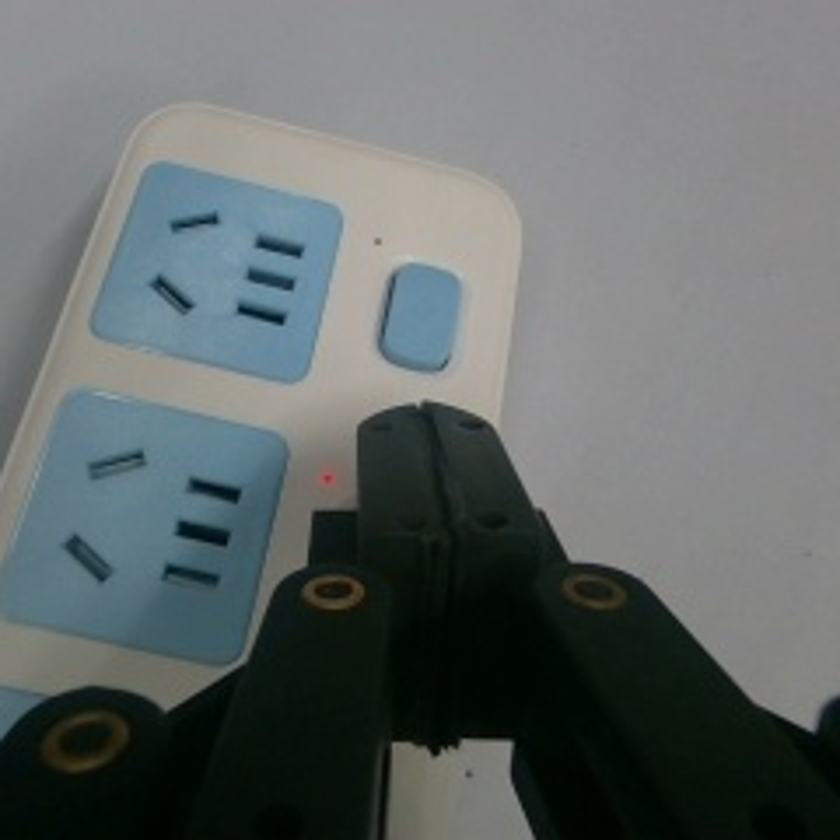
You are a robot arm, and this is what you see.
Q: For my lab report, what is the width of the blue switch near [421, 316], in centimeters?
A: 1.2 centimeters.
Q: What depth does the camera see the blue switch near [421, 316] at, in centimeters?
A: 12.6 centimeters.
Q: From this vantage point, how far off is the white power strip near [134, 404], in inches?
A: 4.5 inches.
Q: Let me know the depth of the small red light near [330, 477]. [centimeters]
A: 11.6 centimeters.
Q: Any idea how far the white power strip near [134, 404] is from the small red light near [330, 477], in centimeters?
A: 3.2 centimeters.
